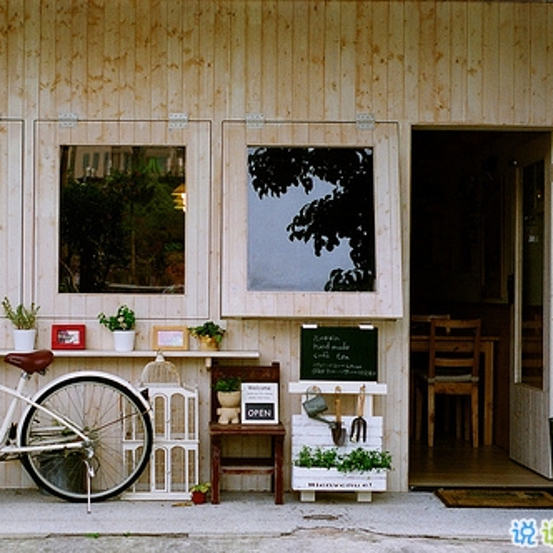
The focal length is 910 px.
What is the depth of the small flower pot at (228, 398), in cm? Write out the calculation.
Edge pixels: (216, 398), (241, 398)
Physical size ≈ 14.2 cm
Apparent size = 241 - 216 = 25 px
Depth = focal length * physical size / apparent size = 910 * 14.2 / 25 = 516.9 cm
